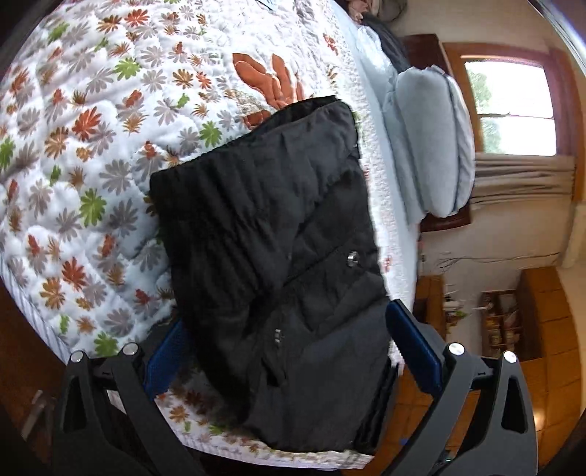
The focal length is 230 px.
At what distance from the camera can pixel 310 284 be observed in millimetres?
127

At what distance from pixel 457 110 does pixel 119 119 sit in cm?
113.2

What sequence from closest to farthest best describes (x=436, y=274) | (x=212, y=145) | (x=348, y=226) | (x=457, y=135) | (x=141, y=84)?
(x=141, y=84)
(x=212, y=145)
(x=348, y=226)
(x=457, y=135)
(x=436, y=274)

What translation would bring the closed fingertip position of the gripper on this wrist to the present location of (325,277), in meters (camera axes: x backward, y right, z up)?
(-0.003, 0.019, 0.013)

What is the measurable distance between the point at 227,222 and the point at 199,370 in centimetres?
8.7

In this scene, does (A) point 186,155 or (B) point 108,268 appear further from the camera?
(A) point 186,155

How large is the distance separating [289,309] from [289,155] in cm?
7.8

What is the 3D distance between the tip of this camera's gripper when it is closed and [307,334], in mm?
23

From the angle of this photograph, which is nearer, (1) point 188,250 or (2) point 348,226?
(1) point 188,250

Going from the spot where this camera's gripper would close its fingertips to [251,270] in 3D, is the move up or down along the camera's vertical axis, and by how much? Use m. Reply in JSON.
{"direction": "up", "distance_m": 0.024}

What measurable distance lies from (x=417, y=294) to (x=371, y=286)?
2.518 m

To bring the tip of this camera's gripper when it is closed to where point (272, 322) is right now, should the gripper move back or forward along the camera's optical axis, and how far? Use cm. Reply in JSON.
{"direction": "back", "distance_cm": 2.7}

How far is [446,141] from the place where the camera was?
735 mm

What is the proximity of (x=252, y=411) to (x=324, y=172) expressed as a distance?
120 mm

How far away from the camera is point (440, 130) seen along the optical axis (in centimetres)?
71.1

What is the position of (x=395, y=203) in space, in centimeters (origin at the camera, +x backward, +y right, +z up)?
(-80.8, 39.4, 14.7)

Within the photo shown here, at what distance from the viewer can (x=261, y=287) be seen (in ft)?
0.271

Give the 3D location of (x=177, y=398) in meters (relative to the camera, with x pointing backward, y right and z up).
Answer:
(-0.086, -0.063, -0.084)

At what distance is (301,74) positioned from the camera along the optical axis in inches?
7.37

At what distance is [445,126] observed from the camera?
0.698 meters

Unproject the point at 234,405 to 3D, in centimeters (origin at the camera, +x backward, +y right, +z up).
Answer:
(-8.7, -3.0, -8.2)

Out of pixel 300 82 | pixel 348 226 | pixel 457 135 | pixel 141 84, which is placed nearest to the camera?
pixel 141 84

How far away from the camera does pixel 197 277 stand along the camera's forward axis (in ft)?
0.252

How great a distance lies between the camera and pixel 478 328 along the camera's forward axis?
1.981m

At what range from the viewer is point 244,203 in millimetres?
76

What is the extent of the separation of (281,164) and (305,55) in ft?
0.752

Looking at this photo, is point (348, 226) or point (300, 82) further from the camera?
point (300, 82)
